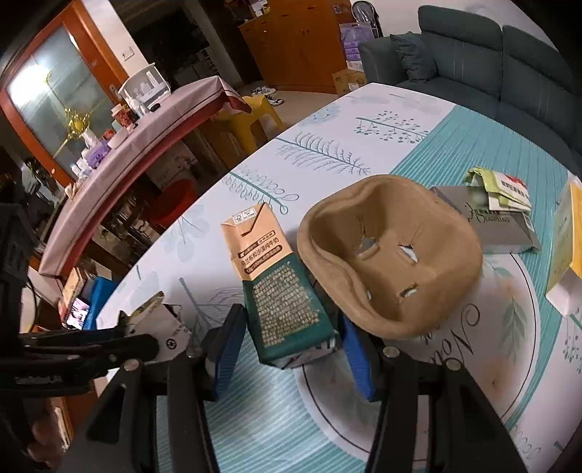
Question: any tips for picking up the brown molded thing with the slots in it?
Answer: lift it gently by the rim

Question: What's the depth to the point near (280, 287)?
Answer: Somewhere near 0.118 meters.

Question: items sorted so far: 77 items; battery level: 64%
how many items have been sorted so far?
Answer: 77 items have been sorted so far.

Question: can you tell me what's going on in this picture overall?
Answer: black gripper fingers are reaching over a table in what looks like a living room, with a small box between them. other packages and a brown molded piece sit nearby on the tabletop. there's a dark sofa and some wooden furniture in the background.

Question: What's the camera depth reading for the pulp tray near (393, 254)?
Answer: About 0.156 meters.

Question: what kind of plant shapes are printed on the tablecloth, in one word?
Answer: leaves

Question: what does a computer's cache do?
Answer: it keeps frequently used data close at hand so it can be accessed faster.

